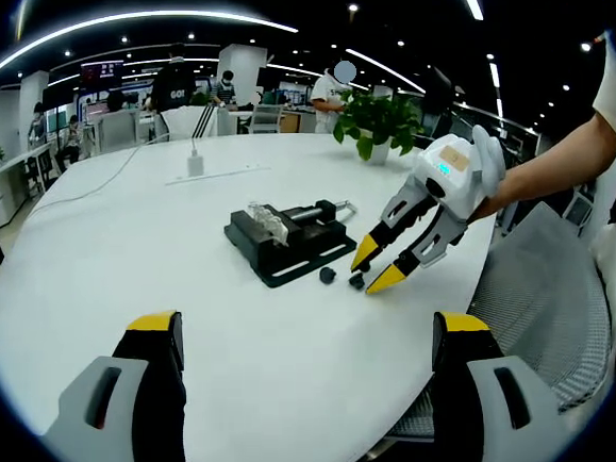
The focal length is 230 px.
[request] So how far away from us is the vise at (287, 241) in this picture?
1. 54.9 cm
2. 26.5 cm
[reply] 2.
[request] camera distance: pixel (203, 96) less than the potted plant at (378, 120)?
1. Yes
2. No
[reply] 2.
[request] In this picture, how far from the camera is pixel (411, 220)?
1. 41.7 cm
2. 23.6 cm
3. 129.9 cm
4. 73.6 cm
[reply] 2.
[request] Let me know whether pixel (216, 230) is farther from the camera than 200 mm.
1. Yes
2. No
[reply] 1.
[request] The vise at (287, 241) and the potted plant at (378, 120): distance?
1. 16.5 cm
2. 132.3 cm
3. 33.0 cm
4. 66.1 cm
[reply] 4.
